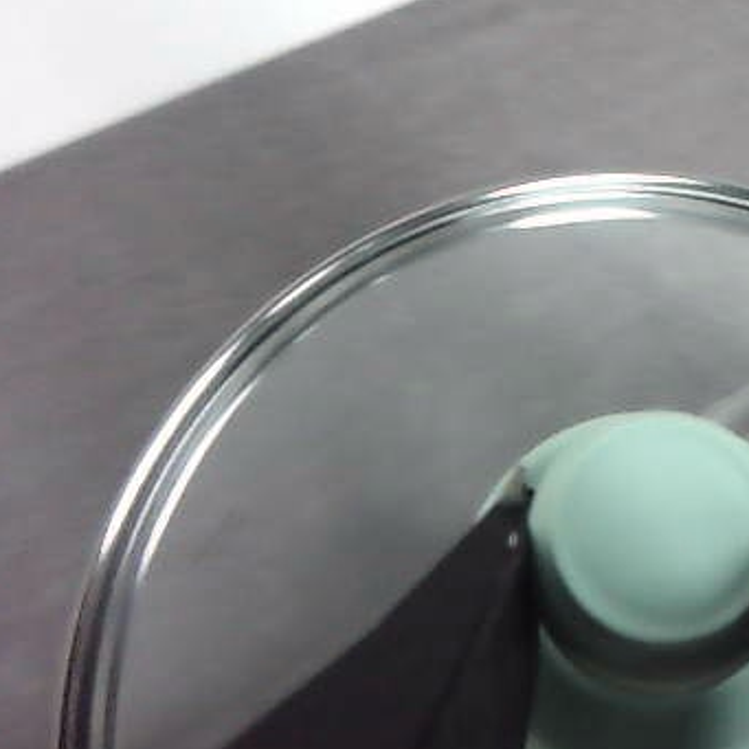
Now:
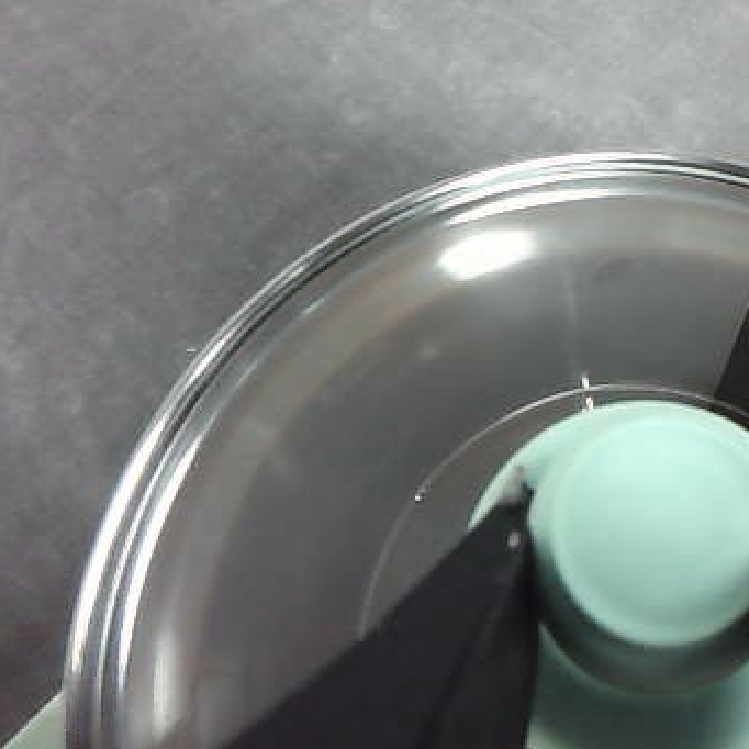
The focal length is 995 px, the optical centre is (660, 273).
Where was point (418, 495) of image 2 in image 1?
out of view
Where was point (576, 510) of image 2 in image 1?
moved
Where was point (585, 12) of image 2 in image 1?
out of view
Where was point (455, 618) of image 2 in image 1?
on the gripper
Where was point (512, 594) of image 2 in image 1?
on the gripper
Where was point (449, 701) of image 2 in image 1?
on the gripper
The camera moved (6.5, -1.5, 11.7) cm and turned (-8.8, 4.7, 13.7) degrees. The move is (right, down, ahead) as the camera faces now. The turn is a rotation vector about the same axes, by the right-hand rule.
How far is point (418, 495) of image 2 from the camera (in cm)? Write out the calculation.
Match in image 1: out of view, so can't triangulate
Estimated depth ≈ 17.3 cm
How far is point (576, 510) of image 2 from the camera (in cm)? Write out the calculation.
Match in image 1: it moved, so can't triangulate
Estimated depth ≈ 10.9 cm
